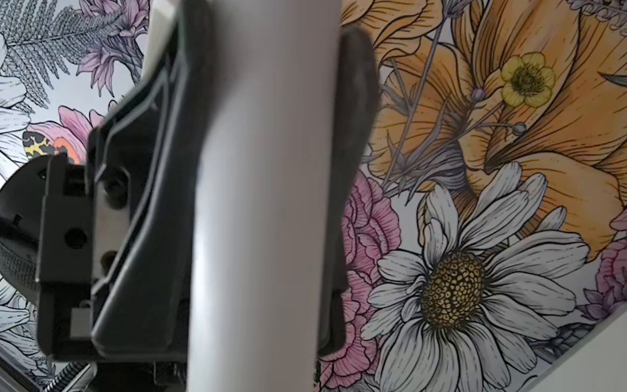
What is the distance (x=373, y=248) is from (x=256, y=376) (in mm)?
558

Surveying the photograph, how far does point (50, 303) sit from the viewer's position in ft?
0.416

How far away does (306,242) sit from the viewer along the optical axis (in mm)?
82

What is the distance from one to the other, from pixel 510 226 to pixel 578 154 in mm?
105

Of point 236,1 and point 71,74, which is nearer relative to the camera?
point 236,1

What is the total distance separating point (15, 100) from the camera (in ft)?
1.978

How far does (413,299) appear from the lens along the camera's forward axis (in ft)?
2.073

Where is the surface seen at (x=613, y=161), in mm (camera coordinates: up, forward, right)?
(29, 614, 349)

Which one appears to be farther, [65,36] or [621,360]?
[65,36]

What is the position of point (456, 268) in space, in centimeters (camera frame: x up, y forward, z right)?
(-9.5, 62.8, 18.4)

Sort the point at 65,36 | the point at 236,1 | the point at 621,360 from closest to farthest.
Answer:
the point at 236,1 < the point at 621,360 < the point at 65,36

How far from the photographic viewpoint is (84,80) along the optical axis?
597mm

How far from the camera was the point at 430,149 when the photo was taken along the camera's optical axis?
61.3 centimetres

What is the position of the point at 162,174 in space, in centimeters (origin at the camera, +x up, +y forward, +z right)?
(0.4, 8.9, -3.1)

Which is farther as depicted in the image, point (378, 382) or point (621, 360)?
point (378, 382)

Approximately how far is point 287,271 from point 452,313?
60.1 centimetres

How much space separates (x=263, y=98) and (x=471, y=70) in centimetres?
56.7

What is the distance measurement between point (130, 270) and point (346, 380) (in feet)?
1.944

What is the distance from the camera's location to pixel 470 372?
0.640 metres

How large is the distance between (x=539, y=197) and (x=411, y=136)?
0.173 metres

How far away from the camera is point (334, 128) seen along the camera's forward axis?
8.9 cm

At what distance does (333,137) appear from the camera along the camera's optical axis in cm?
9.0

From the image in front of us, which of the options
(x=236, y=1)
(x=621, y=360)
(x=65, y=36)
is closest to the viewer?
(x=236, y=1)
